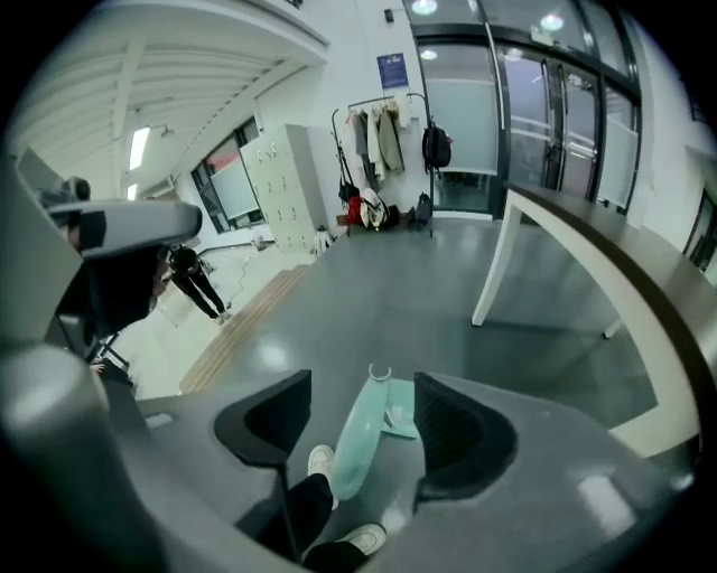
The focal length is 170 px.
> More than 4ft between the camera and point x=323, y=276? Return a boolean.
true
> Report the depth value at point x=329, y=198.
About 7.8ft from the camera.
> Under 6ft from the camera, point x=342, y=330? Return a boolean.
true
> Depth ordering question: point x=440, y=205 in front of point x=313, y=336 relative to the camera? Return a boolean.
false
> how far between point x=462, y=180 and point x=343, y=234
My estimate is 5.9ft.
